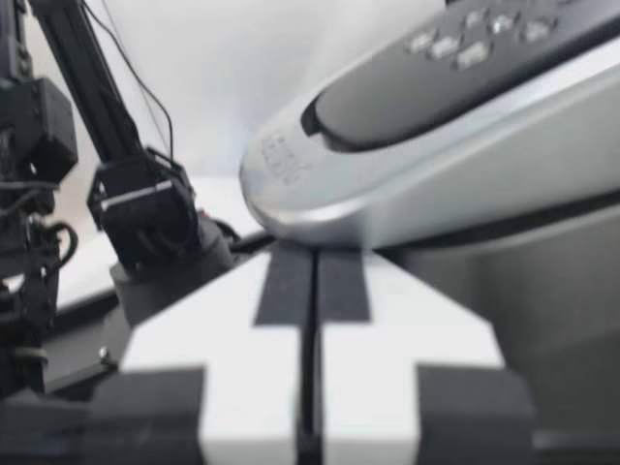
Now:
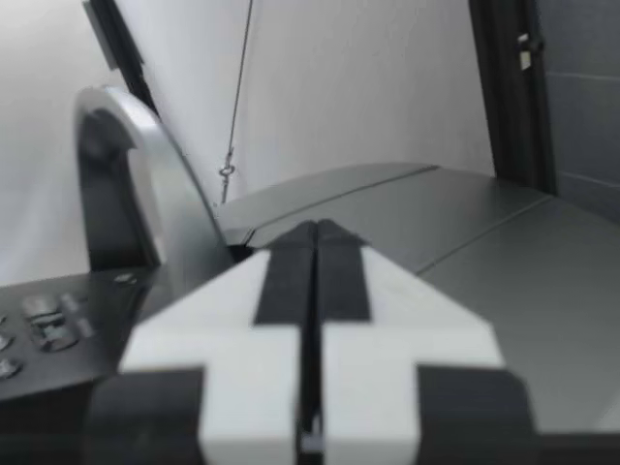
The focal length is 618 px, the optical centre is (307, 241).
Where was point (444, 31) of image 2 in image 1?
out of view
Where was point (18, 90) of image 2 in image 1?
out of view
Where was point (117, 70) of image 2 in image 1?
out of view
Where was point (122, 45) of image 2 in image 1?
out of view
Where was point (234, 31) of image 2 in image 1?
out of view
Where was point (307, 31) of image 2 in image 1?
out of view
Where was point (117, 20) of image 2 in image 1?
out of view
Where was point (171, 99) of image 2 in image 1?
out of view
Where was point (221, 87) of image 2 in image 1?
out of view
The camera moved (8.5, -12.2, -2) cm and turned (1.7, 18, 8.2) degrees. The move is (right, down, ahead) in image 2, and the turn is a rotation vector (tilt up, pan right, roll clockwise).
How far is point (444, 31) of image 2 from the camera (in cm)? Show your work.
In image 1: out of view, so can't triangulate
Depth ≈ 33.0 cm
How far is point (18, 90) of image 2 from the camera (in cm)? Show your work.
In image 1: out of view, so can't triangulate
Depth ≈ 74.3 cm
